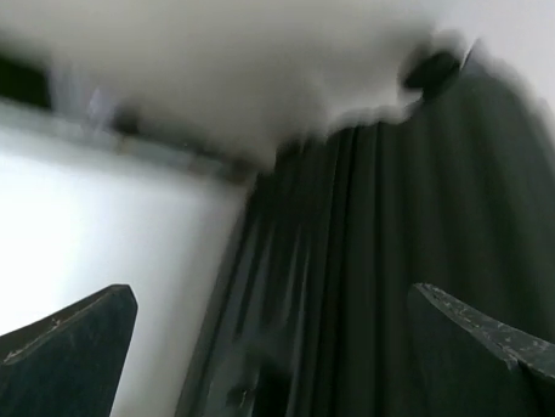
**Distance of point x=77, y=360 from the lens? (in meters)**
0.107 meters

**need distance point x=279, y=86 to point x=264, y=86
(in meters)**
0.012 meters

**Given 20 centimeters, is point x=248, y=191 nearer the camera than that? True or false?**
false

